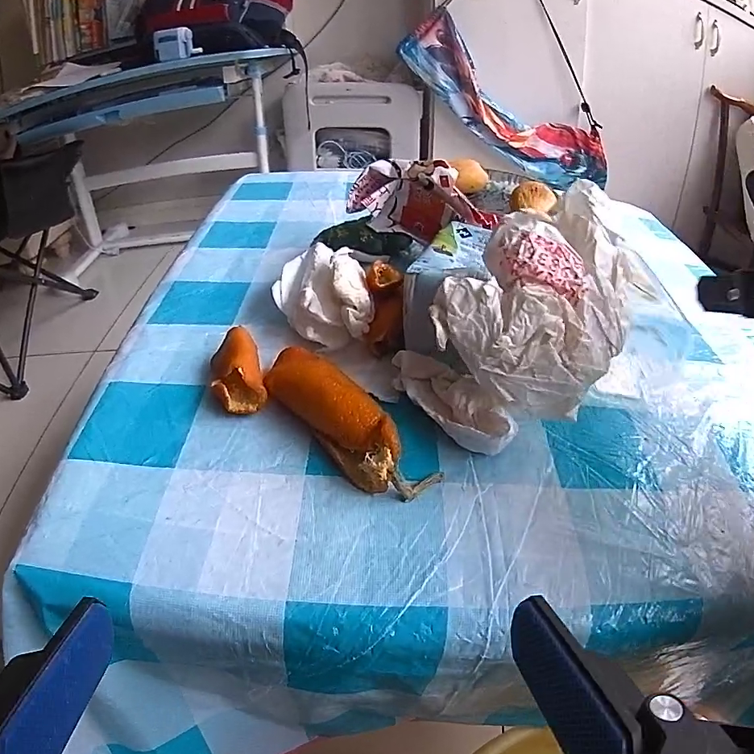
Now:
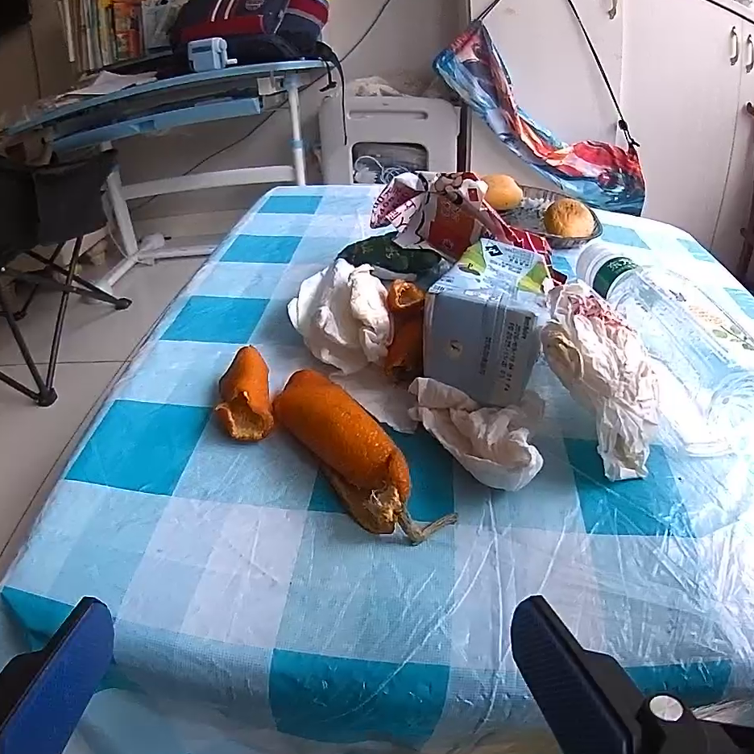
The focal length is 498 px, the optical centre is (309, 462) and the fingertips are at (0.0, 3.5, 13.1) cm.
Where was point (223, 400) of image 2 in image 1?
[217, 377]
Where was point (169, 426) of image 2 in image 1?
[166, 403]
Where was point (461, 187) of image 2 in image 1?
[433, 174]
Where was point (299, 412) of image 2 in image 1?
[291, 385]
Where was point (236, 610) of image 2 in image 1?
[248, 566]
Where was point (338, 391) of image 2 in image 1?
[327, 364]
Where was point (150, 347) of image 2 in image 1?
[139, 331]
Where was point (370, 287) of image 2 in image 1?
[350, 269]
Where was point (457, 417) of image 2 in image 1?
[438, 387]
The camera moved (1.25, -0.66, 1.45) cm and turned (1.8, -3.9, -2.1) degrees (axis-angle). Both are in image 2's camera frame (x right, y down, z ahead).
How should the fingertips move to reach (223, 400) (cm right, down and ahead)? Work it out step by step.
Same point in image 1: (217, 377)
Lens distortion: small
Without the rotation = (217, 377) rotated by (-1.8, 3.9, 2.1) degrees = (255, 391)
Parallax in x = 255 - 223 = 32 px
Pixels from centre = 255 - 309 = -54 px
Depth = (focal length * move right - pixels from centre * move ahead) / parallax = (498 * 1.25 - (-54) * 1.45) / 32 = (622.5 - (-78.3)) / 32 = 700.8 / 32 = 21.9 cm
Right of the camera = (x - centre x) * depth / focal length = (223 - 309) * 21.9 / 498 = -3.8 cm
Down from the camera = (y - centre y) * depth / focal length = (400 - 462) * 21.9 / 498 = -2.7 cm
From the fingertips = (right, down, depth) - fingertips = (-3.8, -2.7, 21.9) - (0.0, 3.5, 13.1) = (-3.8, -6.2, 8.8) cm
Between the fingers? no
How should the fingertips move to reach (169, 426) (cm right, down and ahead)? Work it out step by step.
Same point in image 1: (166, 403)
Lens distortion: small
Without the rotation = (166, 403) rotated by (-1.8, 3.9, 2.1) degrees = (204, 415)
Parallax in x = 204 - 169 = 35 px
Pixels from centre = 204 - 309 = -105 px
Depth = (focal length * move right - pixels from centre * move ahead) / parallax = (498 * 1.25 - (-105) * 1.45) / 35 = (622.5 - (-152.25)) / 35 = 774.75 / 35 = 22.1 cm
Right of the camera: about -6.4 cm
Down from the camera: about -1.7 cm
From the fingertips = (right, down, depth) - fingertips = (-6.4, -1.7, 22.1) - (0.0, 3.5, 13.1) = (-6.4, -5.2, 9.0) cm
Between the fingers? no
